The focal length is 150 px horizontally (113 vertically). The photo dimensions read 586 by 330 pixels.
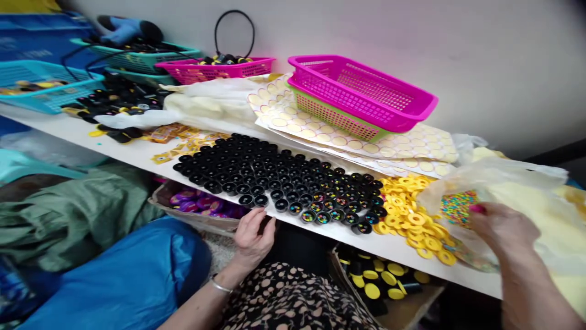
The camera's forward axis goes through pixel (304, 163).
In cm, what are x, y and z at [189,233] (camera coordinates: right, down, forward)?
(-43.4, 34.9, 55.2)

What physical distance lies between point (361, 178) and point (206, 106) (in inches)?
21.38

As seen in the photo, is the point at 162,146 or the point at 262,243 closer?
the point at 262,243

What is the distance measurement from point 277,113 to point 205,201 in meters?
0.44

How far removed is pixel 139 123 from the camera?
0.41 meters

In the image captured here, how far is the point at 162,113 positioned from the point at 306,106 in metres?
0.41

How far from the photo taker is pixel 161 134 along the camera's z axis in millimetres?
444

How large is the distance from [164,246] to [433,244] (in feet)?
2.44

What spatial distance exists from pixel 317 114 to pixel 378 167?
0.848 feet

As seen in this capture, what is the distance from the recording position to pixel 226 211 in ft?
1.53

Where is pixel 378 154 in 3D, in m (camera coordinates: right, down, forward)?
(0.196, -0.032, 0.386)

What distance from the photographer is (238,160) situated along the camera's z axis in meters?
0.39

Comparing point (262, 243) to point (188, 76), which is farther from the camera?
point (188, 76)

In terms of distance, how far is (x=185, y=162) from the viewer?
365mm

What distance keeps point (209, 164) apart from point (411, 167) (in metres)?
0.53

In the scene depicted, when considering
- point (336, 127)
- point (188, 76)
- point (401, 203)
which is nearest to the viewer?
point (401, 203)

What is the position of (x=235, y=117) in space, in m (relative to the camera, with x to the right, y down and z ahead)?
(-0.209, -0.188, 0.449)

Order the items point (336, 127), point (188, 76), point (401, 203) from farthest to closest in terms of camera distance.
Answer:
point (188, 76) > point (336, 127) > point (401, 203)

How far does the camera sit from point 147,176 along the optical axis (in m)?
0.62

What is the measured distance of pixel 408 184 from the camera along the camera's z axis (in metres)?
0.36

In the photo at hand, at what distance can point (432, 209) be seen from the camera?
32.9cm

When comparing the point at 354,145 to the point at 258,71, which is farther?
the point at 258,71

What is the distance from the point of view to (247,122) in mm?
447
